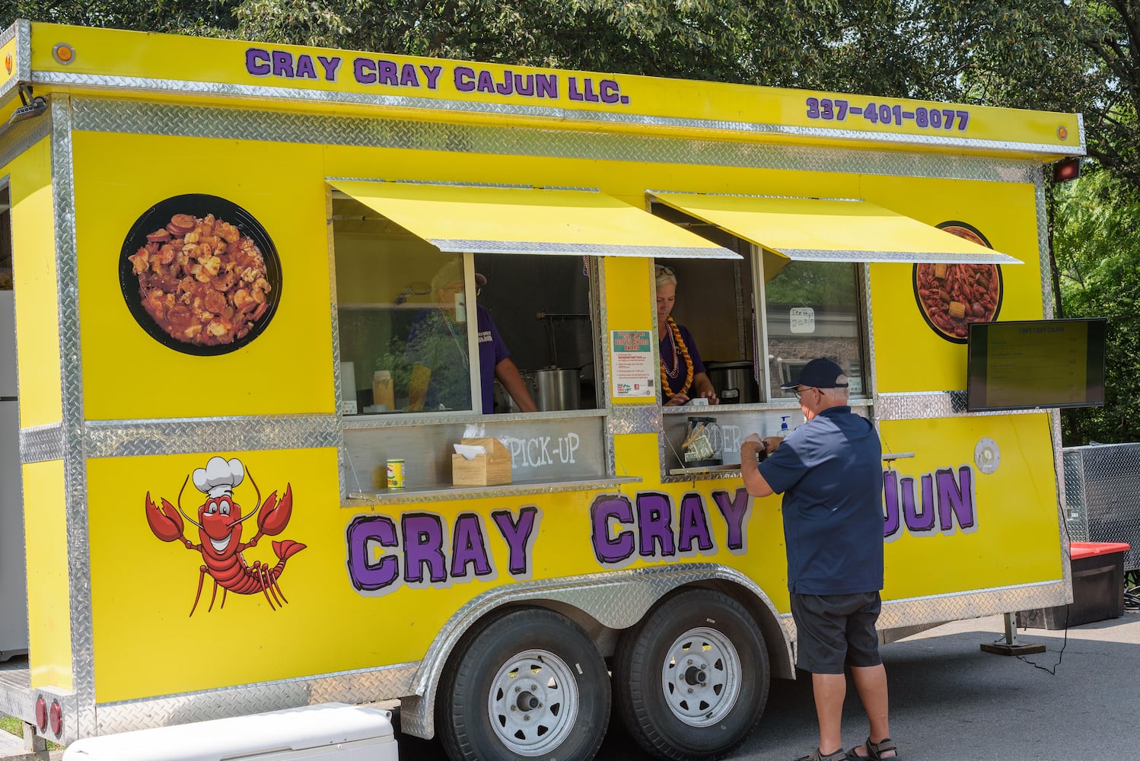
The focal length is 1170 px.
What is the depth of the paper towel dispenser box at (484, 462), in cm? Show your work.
Opposite edges: (451, 462), (511, 462)
True size ≈ 26.4 cm
Apparent size = 511 − 451 = 60 px
Distance = focal length × true size ÷ apparent size = 1170 × 26.4 ÷ 60 = 514.8 cm
